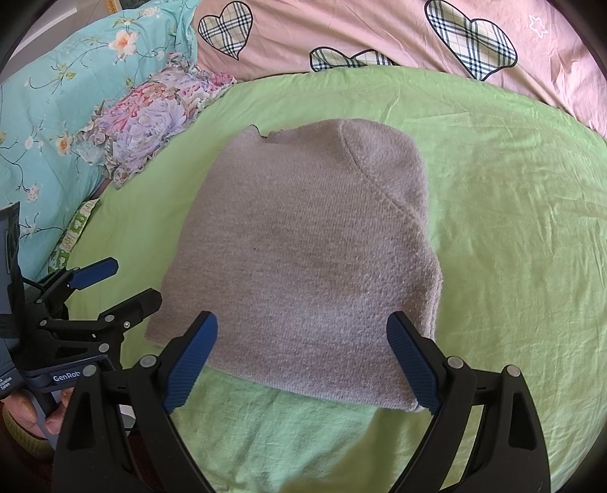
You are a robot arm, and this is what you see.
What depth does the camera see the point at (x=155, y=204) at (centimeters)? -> It's roughly 33.3 centimeters from the lens.
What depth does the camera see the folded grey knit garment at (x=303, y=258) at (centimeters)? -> It's roughly 15.6 centimeters from the lens.
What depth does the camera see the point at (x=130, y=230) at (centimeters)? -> It's roughly 31.3 centimeters from the lens.
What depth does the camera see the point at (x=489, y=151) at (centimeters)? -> It's roughly 23.1 centimeters from the lens.
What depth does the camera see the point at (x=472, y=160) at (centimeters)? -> It's roughly 23.6 centimeters from the lens.
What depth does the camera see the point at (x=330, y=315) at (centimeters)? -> It's roughly 14.5 centimeters from the lens.
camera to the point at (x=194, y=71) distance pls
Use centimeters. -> The depth is 52.0 centimeters.
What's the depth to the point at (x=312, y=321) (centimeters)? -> The point at (x=312, y=321) sits about 14.6 centimeters away.
